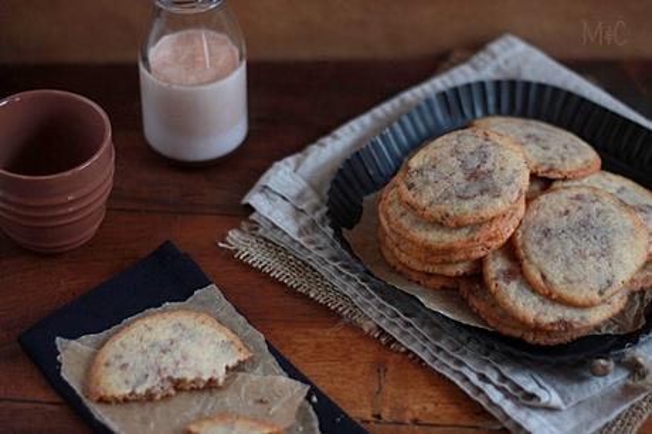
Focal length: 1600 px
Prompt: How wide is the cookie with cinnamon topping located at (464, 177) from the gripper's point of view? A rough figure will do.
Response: Best guess: 8 centimeters.

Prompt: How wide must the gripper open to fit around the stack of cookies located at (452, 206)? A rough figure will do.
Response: Around 10 centimeters, I'd say.

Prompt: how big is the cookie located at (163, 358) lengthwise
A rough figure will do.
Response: Roughly 8 centimeters at its longest.

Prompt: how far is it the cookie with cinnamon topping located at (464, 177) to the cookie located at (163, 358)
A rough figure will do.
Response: 20 centimeters

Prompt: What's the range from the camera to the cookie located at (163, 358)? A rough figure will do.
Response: 87 centimeters.

